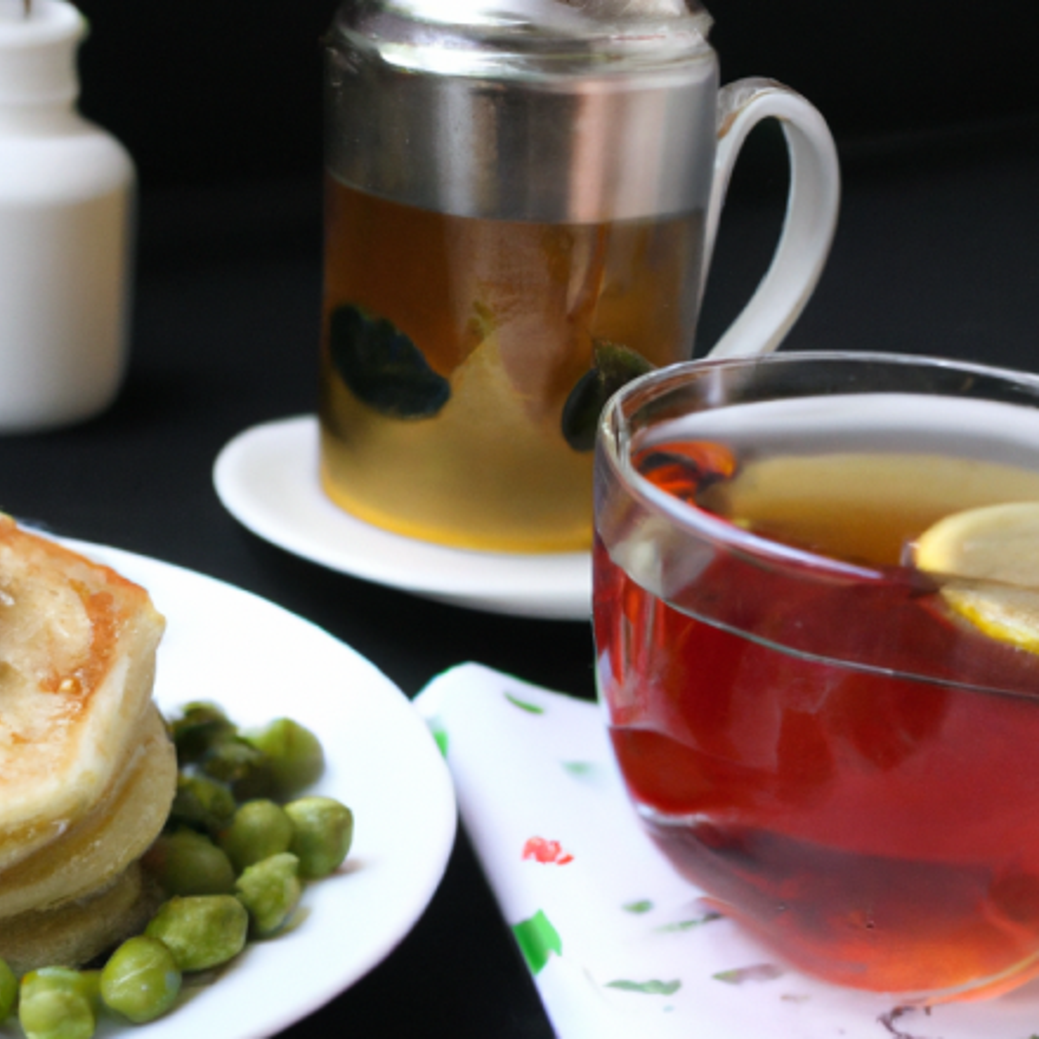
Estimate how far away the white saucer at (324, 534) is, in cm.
61.2
